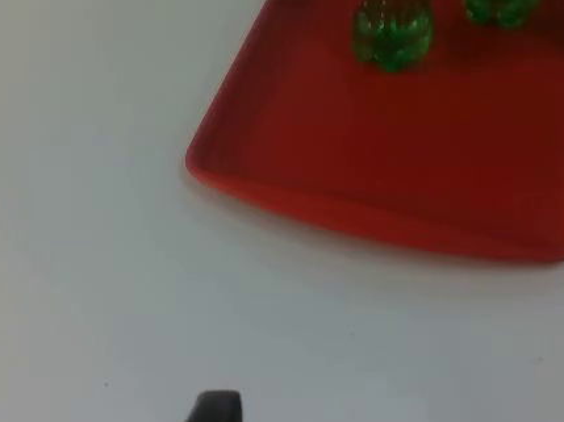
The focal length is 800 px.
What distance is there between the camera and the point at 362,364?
45.1cm

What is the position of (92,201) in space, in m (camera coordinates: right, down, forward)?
(-0.124, -0.006, 0.525)

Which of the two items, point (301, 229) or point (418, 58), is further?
point (418, 58)

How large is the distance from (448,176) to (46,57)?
31.7 cm

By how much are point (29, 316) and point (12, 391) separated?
0.048 meters

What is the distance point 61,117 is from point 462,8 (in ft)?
1.084

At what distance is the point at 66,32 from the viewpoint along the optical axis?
2.102 ft

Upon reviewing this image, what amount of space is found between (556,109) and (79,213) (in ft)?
1.121

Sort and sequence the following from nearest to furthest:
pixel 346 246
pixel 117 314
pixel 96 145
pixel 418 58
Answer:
pixel 117 314 < pixel 346 246 < pixel 96 145 < pixel 418 58

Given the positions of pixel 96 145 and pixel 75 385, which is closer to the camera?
pixel 75 385

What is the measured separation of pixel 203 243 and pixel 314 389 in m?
0.121

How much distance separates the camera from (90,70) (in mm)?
611

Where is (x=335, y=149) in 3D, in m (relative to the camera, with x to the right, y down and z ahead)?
(0.037, -0.043, 0.555)

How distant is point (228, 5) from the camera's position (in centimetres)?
66.9

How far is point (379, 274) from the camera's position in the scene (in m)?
0.492

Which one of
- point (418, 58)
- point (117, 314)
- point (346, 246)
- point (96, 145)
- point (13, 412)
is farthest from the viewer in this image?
point (418, 58)

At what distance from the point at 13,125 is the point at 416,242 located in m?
0.295

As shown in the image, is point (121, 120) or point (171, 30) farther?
point (171, 30)

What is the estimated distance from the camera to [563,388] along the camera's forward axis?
1.457ft

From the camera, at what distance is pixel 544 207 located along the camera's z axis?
524mm

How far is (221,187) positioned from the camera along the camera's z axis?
0.511 m

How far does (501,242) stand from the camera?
486mm

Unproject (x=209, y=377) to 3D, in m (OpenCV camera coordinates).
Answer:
(-0.040, 0.092, 0.443)
